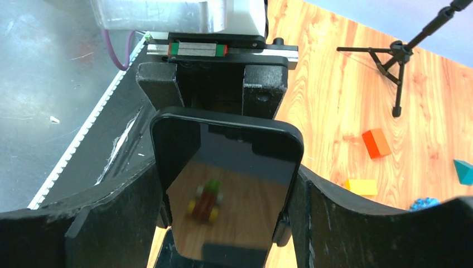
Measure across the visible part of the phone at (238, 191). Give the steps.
Real size ≈ 6.4 cm
Edge pixels: (160, 180), (286, 198)
Size in pixels = sqrt((286 - 160)^2 + (198 - 180)^2) = 127 px
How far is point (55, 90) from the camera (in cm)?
37.9
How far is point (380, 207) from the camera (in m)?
0.07
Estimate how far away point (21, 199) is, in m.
0.32
